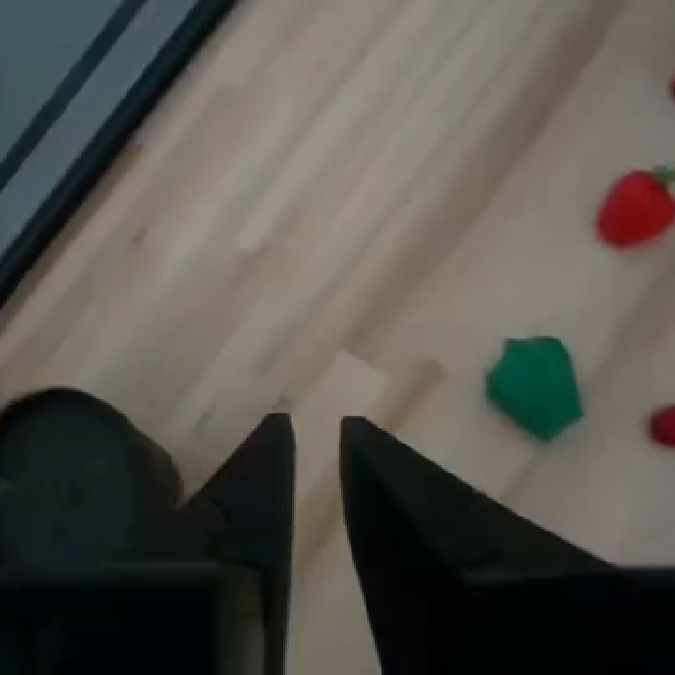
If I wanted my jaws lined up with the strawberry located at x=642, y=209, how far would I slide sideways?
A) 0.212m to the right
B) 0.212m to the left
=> A)
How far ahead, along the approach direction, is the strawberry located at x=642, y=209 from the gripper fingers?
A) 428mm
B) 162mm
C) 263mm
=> C)
